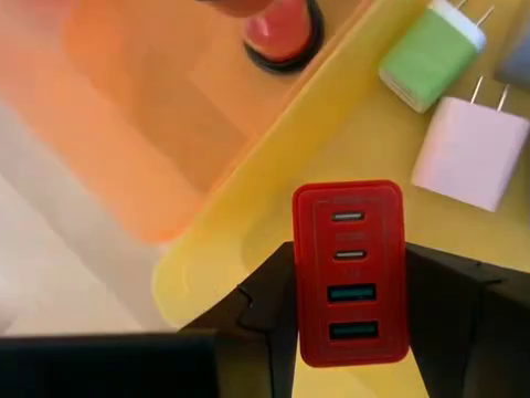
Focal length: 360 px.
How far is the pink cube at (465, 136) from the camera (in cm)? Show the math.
Physical size ~ 4.1 cm
Opposite edges: (429, 123), (518, 157)
Size in pixels = sqrt((518 - 429)**2 + (157 - 123)**2) = 95 px
Distance from the camera = focal length * physical size / size in pixels = 360 * 4.1 / 95 = 15.5 cm
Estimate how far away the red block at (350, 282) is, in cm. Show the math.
Physical size ~ 4.6 cm
Opposite edges: (345, 181), (355, 364)
Size in pixels = sqrt((355 - 345)**2 + (364 - 181)**2) = 183 px
Distance from the camera = focal length * physical size / size in pixels = 360 * 4.6 / 183 = 9.0 cm
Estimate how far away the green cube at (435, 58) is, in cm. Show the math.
Physical size ~ 3.1 cm
Opposite edges: (405, 33), (457, 77)
Size in pixels = sqrt((457 - 405)**2 + (77 - 33)**2) = 68 px
Distance from the camera = focal length * physical size / size in pixels = 360 * 3.1 / 68 = 16.4 cm
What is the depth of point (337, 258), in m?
0.089
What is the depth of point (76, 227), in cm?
24.1
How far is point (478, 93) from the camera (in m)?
0.180
